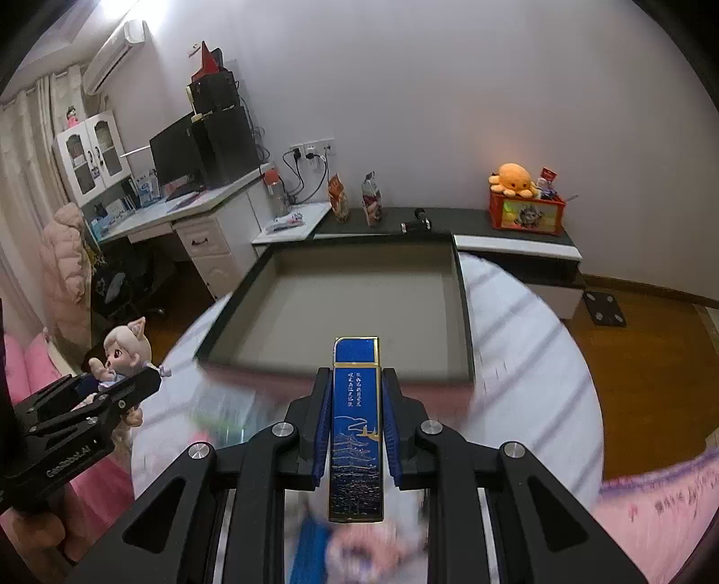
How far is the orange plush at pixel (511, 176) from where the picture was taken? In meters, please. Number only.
0.882
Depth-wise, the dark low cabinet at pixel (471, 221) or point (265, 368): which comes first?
point (265, 368)
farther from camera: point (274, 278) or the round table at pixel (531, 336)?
point (274, 278)
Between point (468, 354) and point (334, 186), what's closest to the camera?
point (468, 354)
